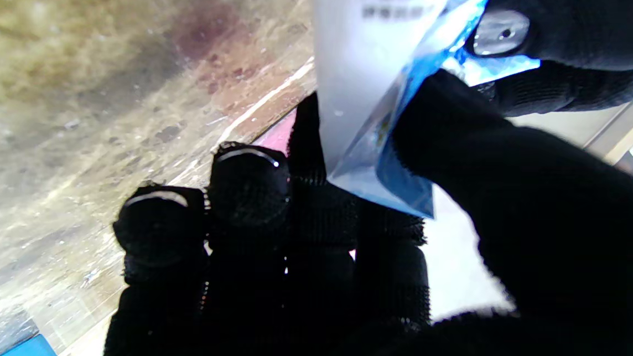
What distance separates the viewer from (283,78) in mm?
149

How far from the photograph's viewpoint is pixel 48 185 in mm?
92

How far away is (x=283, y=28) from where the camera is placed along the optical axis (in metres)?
0.11

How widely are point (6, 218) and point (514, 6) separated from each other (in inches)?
6.35

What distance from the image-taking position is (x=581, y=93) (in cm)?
13.0

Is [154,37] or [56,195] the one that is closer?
[154,37]

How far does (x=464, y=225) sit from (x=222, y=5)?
694 millimetres

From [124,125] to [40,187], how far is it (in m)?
0.03

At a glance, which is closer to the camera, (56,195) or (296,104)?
(56,195)

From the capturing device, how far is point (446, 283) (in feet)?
2.12

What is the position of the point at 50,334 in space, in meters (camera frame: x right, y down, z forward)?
(-0.236, 0.139, 0.268)

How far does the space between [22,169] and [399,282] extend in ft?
0.37

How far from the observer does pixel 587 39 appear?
0.08m

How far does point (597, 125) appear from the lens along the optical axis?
0.69 metres

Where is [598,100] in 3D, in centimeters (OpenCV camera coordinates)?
(12.4, -3.4, 13.0)

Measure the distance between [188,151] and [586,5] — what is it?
6.01 inches

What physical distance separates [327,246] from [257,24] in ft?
0.25

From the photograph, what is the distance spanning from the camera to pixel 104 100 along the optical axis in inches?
3.07

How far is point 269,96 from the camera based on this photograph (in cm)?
15.6

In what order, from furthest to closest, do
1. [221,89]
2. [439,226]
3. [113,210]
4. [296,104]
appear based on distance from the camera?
[439,226] → [296,104] → [113,210] → [221,89]

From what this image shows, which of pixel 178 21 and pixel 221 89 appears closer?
pixel 178 21

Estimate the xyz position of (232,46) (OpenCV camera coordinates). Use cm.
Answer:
(-2.7, -4.3, 9.7)

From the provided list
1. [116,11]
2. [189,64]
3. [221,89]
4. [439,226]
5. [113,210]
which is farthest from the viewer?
[439,226]
